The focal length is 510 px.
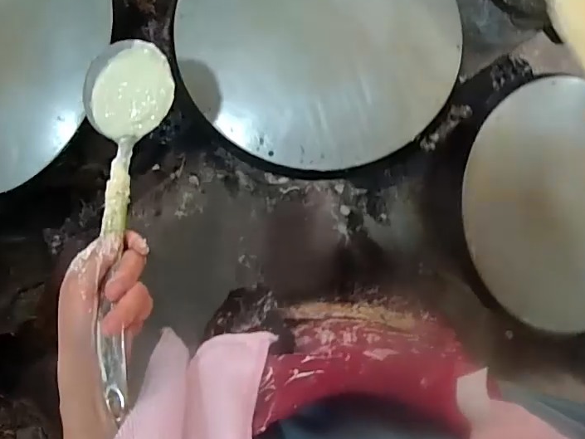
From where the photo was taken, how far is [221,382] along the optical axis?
346 mm

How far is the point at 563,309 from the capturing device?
2.174ft

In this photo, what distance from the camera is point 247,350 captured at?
0.387 metres

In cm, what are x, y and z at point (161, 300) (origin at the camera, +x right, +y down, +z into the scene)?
(-36.9, 21.9, 136.5)

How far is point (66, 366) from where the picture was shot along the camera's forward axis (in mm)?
384

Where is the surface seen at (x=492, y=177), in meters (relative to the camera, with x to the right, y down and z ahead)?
(0.260, -0.055, 0.628)

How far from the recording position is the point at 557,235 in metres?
0.641

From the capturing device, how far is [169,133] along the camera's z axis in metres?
0.852

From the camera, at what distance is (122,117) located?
46.6 cm

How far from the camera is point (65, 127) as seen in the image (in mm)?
609

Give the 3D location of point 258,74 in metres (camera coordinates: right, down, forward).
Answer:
(-0.048, -0.179, 0.628)

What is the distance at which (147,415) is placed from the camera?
33.0 cm
